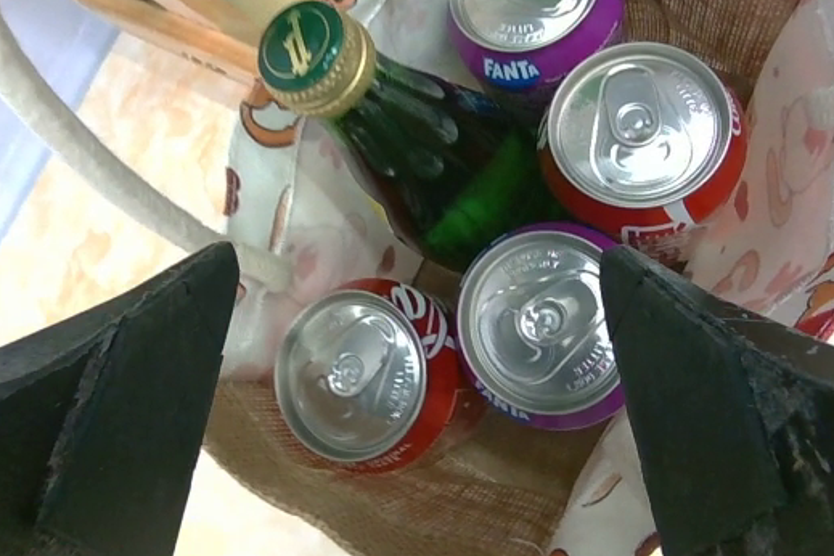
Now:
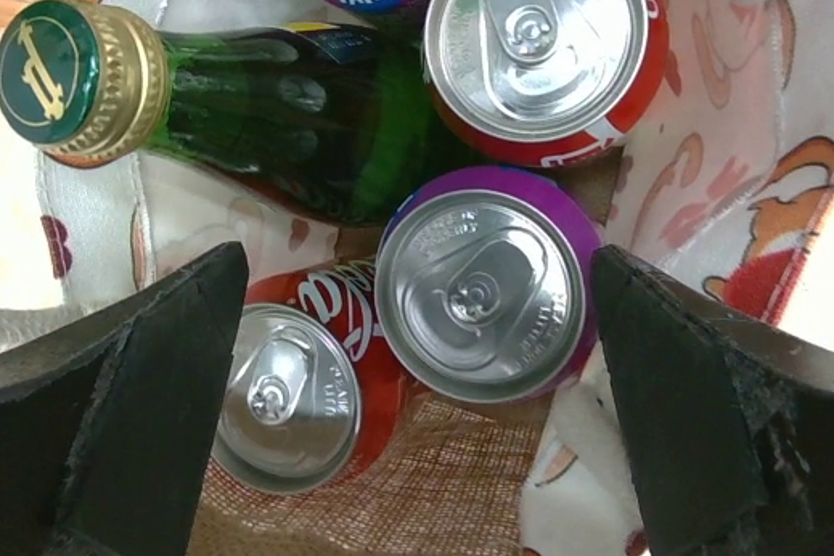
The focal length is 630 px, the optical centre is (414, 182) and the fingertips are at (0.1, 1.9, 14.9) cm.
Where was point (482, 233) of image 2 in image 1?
[561, 271]
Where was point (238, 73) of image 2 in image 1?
[405, 93]
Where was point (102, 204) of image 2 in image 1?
[266, 176]
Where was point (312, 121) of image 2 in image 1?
[443, 150]
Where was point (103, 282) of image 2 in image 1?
[251, 232]
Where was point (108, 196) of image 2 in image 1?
[271, 172]
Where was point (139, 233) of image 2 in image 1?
[283, 208]
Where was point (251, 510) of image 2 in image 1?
[303, 464]
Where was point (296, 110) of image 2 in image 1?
[434, 135]
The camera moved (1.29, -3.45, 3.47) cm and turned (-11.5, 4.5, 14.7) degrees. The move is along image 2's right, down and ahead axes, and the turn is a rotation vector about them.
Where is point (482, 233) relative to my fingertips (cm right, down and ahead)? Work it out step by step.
Same point in image 1: (561, 271)
Lens distortion: small
Corrected for the turn = (561, 271) rotated by (11.5, -4.5, -14.7) degrees = (511, 112)
Disparity in y = 112 - 233 = -121 px
Pixels from centre = 112 - 182 = -70 px
Depth = (focal length * move down - pixels from centre * move ahead) / disparity = (630 * (-3.45) - (-70) * 3.47) / (-121) = (-2173.5 - (-242.9)) / (-121) = -1930.6 / (-121) = 16.0 cm
Right of the camera = (x - centre x) * depth / focal length = (482 - 414) * 16.0 / 630 = 1.7 cm
Down from the camera = (y - centre y) * depth / focal length = (233 - 182) * 16.0 / 630 = 1.3 cm
Offset = (right, down, depth) - fingertips = (1.7, 1.3, 16.0) - (0.1, 1.9, 14.9) = (1.6, -0.6, 1.1) cm
Between the fingers? maybe
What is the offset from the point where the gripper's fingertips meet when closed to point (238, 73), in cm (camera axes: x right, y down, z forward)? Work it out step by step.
Same point in image 1: (405, 93)
Lens distortion: small
Corrected for the turn = (405, 93) rotated by (11.5, -4.5, -14.7) degrees = (314, -29)
Disparity in y = -29 - 73 = -102 px
Pixels from centre = -29 - 182 = -211 px
Depth = (focal length * move down - pixels from centre * move ahead) / disparity = (630 * (-3.45) - (-211) * 3.47) / (-102) = (-2173.5 - (-732.17)) / (-102) = -1441.33 / (-102) = 14.1 cm
Right of the camera = (x - centre x) * depth / focal length = (238 - 414) * 14.1 / 630 = -3.9 cm
Down from the camera = (y - centre y) * depth / focal length = (73 - 182) * 14.1 / 630 = -2.4 cm
Offset = (right, down, depth) - fingertips = (-3.9, -2.4, 14.1) - (0.1, 1.9, 14.9) = (-4.0, -4.3, -0.8) cm
Between the fingers? no
